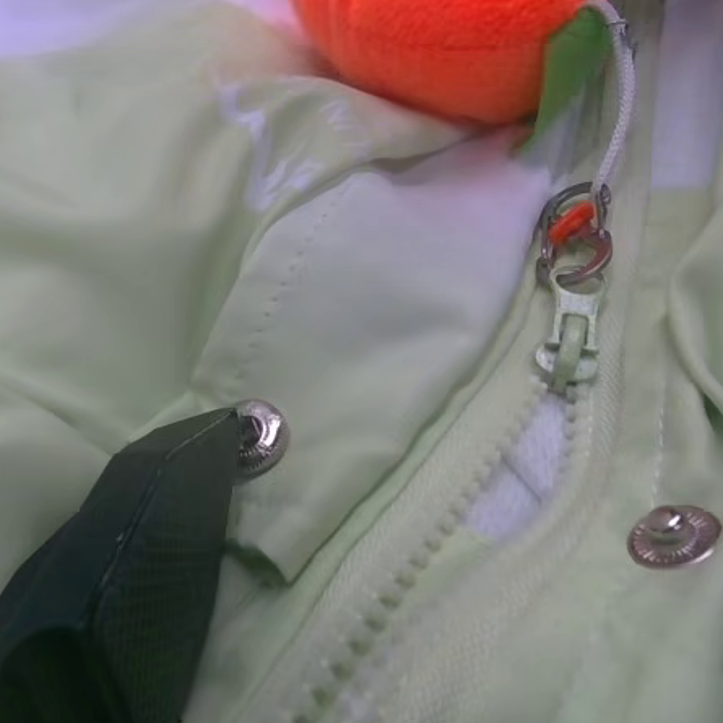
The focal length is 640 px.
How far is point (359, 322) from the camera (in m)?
0.11
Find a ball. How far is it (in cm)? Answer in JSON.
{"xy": [458, 56], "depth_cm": 10.8}
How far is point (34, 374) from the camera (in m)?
0.09
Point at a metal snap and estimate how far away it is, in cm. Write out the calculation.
Position in the image: (671, 536)
Edges: (629, 536), (718, 536)
Span in pixels = 718 - 629 = 89 px
Real span ≈ 1.1 cm
Distance = focal length × real span / span in pixels = 640 × 1.1 / 89 = 7.9 cm
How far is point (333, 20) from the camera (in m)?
0.11
